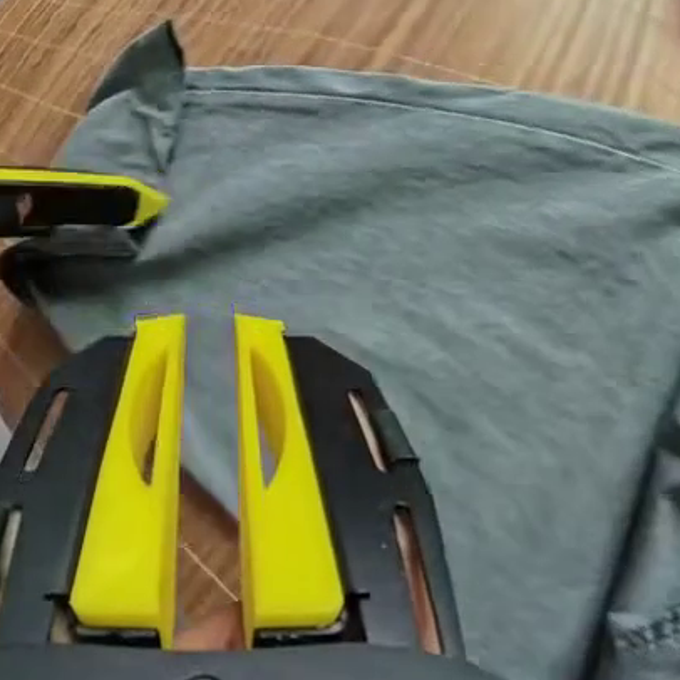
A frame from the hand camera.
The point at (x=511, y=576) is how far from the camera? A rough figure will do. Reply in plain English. Estimated at 21 centimeters.
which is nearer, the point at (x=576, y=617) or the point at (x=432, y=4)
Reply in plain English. The closer one is the point at (x=576, y=617).
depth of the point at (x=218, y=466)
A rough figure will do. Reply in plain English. 26 centimeters from the camera.
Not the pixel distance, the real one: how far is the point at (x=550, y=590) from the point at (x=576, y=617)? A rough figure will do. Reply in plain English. That's roughly 2 centimeters.
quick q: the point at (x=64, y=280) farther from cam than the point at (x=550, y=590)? Yes
